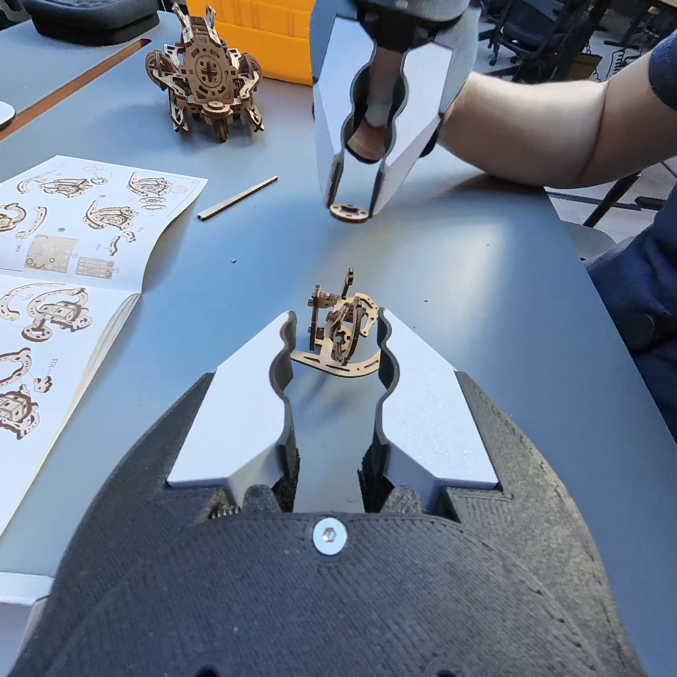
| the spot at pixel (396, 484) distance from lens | 7.2 cm. |
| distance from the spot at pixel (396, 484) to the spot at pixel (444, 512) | 1.4 cm. |
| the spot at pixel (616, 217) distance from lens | 169.0 cm. |
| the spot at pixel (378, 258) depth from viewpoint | 25.3 cm. |
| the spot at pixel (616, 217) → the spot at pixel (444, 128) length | 214.7 cm. |
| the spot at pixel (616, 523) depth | 16.1 cm. |
